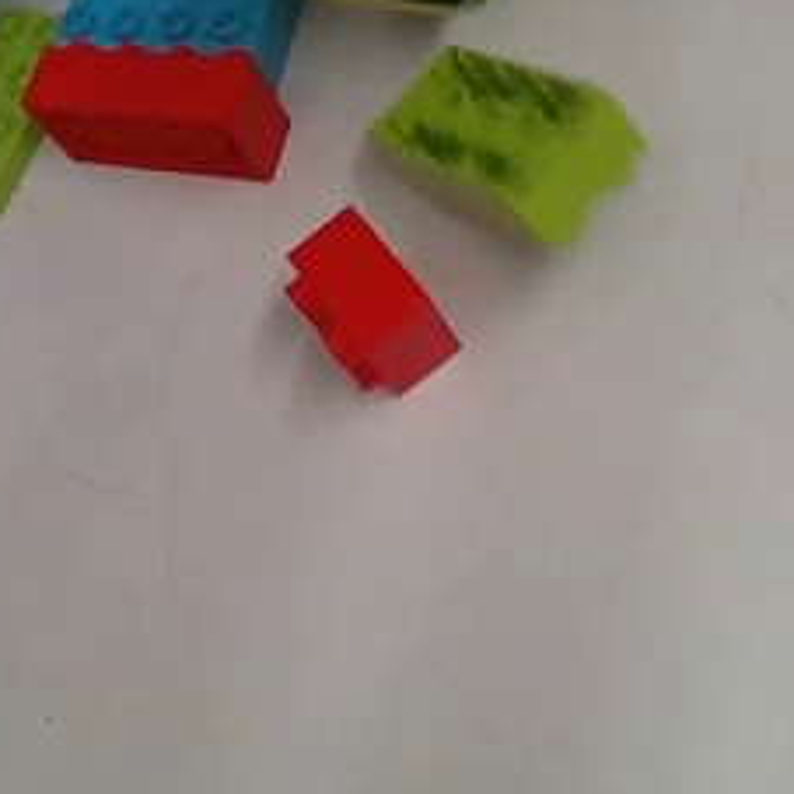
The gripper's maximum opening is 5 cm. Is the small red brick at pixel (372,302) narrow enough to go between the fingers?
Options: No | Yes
Yes
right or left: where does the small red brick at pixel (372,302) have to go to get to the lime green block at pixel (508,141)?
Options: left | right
right
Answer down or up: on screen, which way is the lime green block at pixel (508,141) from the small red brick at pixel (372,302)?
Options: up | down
up
